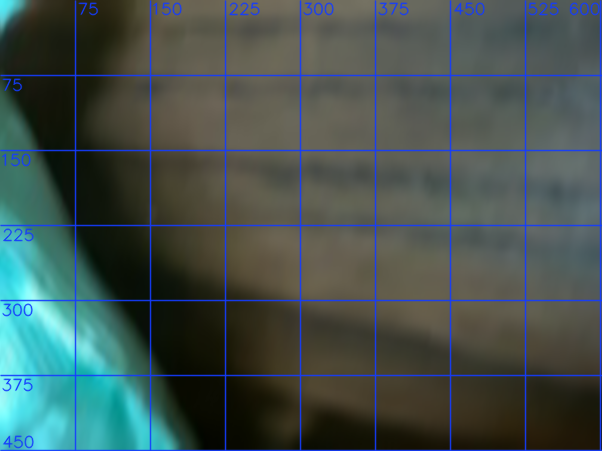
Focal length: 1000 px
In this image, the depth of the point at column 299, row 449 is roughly 10 cm.
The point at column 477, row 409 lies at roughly 10 cm from the camera.
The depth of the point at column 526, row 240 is 9 cm.
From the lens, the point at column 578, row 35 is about 9 cm away.
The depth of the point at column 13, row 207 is 9 cm.
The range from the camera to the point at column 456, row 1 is 9 cm.
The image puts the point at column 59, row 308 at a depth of 9 cm.
